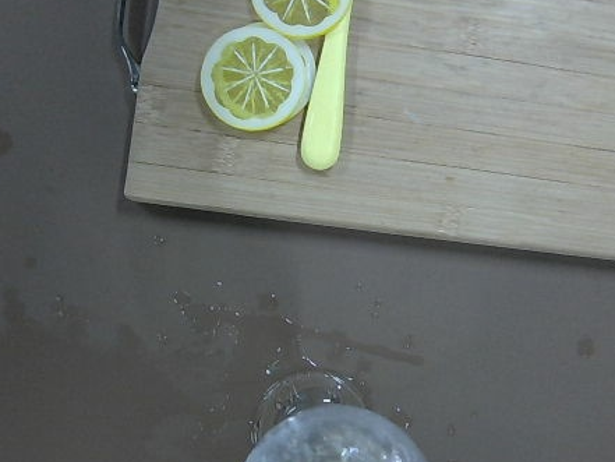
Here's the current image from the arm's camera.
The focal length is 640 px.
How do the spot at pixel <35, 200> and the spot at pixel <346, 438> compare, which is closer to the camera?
the spot at pixel <346, 438>

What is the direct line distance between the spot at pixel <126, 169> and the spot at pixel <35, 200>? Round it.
5 centimetres

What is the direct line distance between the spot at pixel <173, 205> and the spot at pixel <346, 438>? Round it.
20 centimetres

